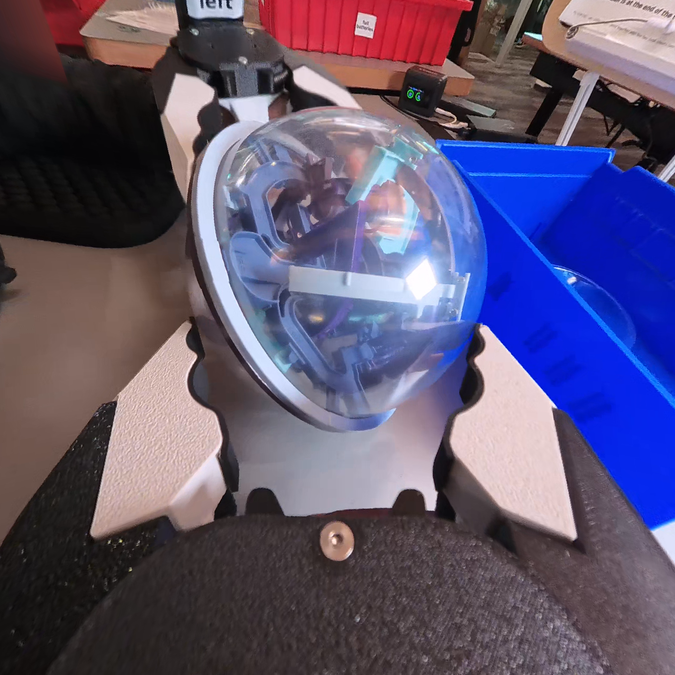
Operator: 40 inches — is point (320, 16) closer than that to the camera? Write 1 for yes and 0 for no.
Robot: 1
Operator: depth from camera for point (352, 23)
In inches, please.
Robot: Somewhere near 22.5 inches.
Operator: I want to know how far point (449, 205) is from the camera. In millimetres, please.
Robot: It's roughly 119 millimetres from the lens.
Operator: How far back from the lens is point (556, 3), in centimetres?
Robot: 35.4 centimetres.
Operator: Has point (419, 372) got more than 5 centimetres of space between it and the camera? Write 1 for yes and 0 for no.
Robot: 1
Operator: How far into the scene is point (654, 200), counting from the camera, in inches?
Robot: Roughly 10.7 inches from the viewpoint.
